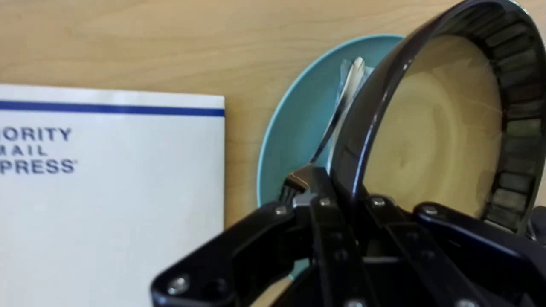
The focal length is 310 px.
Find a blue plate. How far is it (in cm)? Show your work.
Pixel: (290, 131)
Edges: (256, 179), (366, 36)
Size in pixels = √((366 − 256)² + (179 − 36)²) = 180 px
Real size ≈ 15.4 cm
Distance = focal length × real size ÷ size in pixels = 310 × 15.4 ÷ 180 = 26.5 cm
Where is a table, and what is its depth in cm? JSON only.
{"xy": [127, 47], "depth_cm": 21.9}
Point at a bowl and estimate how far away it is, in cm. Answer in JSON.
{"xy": [435, 127], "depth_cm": 21.8}
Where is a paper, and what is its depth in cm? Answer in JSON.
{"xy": [114, 204], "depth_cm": 22.9}
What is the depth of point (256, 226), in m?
0.11
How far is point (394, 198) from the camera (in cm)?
21.8
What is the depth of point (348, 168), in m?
0.14
